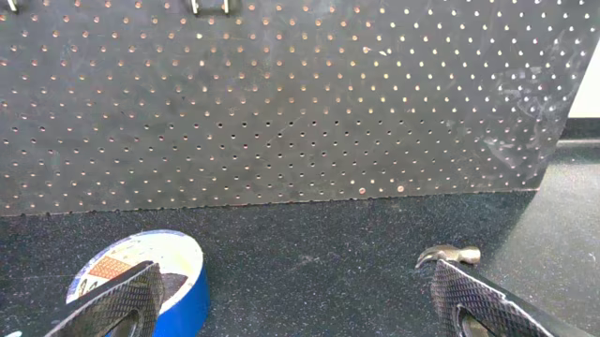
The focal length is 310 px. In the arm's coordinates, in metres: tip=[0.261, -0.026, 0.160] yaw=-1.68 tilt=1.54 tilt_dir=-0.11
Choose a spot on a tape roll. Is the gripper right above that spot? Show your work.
Tape roll: at (165, 247)
Spot straight below the gripper: below the picture
Offset right in the picture: about -0.117 m
Offset up in the picture: about 0.127 m
Picture right, in the arm's axes = (cos(yaw), sin(yaw)) = (cos(-1.68), sin(-1.68)) = (-0.109, -0.994)
Picture up, in the arm's axes = (-sin(yaw), cos(yaw)) = (0.994, -0.109)
Move = offset right * picture right + offset up * picture up = -0.117 * (-0.109, -0.994) + 0.127 * (0.994, -0.109) = (0.139, 0.102) m
New position = tip + move = (0.261, -0.026) + (0.139, 0.102) = (0.400, 0.076) m
Distance to move = sqrt(0.139^2 + 0.102^2) = 0.172 m
Lined up (within 0.02 m)? 0.172 >= 0.02, so no
